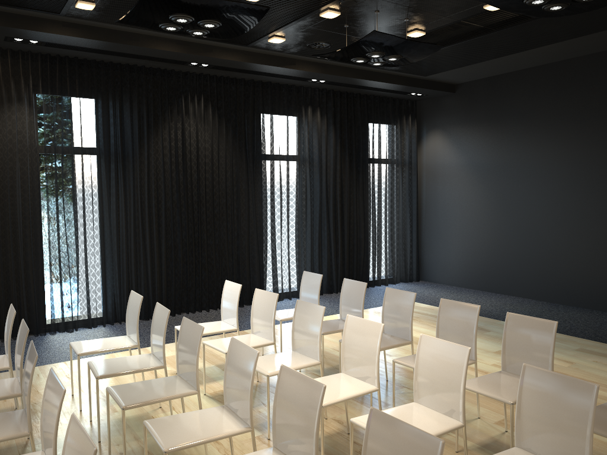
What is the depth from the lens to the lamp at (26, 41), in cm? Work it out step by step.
Edges: (4, 38), (43, 43)
Actual size parallel to the image plane ≈ 45.4 cm
Size in the image = √((43 − 4)² + (43 − 38)²) = 39 px
Focal length ≈ 530 px
Depth = focal length × actual size ÷ size in the image = 530 × 45.4 ÷ 39 = 617.0 cm
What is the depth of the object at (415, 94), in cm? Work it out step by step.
Edges: (409, 93), (425, 95)
Actual size parallel to the image plane ≈ 28.5 cm
Size in the image = √((425 − 409)² + (95 − 93)²) = 16 px
Depth = focal length × actual size ÷ size in the image = 530 × 28.5 ÷ 16 = 944.1 cm
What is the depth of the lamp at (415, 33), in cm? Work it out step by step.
Edges: (406, 35), (425, 31)
Actual size parallel to the image plane ≈ 23.2 cm
Size in the image = √((425 − 406)² + (35 − 31)²) = 19 px
Depth = focal length × actual size ÷ size in the image = 530 × 23.2 ÷ 19 = 647.2 cm
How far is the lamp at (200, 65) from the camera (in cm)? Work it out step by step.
Edges: (189, 63), (209, 66)
Actual size parallel to the image plane ≈ 27.7 cm
Size in the image = √((209 − 189)² + (66 − 63)²) = 20 px
Depth = focal length × actual size ÷ size in the image = 530 × 27.7 ÷ 20 = 734.0 cm
